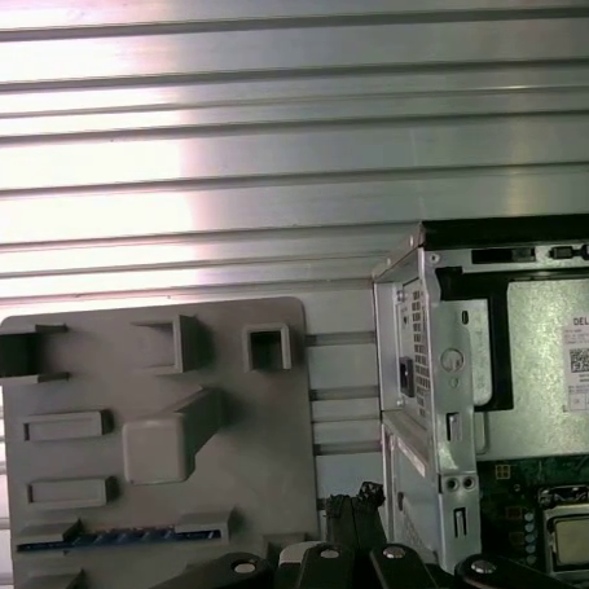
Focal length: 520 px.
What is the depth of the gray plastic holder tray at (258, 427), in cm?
37.0
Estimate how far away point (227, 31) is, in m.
0.382
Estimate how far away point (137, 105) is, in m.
0.380
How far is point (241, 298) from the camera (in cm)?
37.6
